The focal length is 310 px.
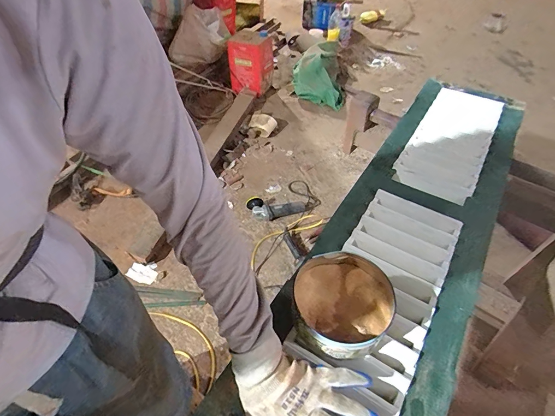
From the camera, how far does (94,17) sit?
0.576 feet

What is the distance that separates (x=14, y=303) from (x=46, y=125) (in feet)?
0.670

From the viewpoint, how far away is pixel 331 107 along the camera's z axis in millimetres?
2309

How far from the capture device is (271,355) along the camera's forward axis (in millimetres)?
389

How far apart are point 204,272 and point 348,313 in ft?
0.801

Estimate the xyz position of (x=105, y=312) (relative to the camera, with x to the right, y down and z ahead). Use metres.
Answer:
(-0.237, 0.143, 0.431)

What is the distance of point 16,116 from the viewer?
0.184 metres

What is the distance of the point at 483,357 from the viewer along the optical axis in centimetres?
116.3

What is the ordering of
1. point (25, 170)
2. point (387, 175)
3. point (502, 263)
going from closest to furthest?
point (25, 170)
point (387, 175)
point (502, 263)

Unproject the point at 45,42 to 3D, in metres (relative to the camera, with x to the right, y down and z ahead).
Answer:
(-0.121, -0.086, 0.163)

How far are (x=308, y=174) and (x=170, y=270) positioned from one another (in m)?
0.932

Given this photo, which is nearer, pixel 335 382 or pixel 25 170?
pixel 25 170

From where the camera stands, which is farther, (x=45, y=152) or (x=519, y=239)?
(x=519, y=239)

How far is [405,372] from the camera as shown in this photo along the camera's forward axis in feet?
1.495

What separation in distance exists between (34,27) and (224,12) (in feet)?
8.779

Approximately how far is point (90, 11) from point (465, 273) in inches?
24.92

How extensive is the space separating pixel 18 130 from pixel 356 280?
1.527ft

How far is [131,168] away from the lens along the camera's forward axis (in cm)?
26.6

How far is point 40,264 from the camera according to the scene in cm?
33.4

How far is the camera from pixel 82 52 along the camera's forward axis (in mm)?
177

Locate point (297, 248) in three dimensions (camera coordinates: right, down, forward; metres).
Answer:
(0.093, 0.183, 1.427)

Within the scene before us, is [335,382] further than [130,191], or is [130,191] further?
[130,191]

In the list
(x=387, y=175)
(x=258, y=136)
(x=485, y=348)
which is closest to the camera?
(x=387, y=175)
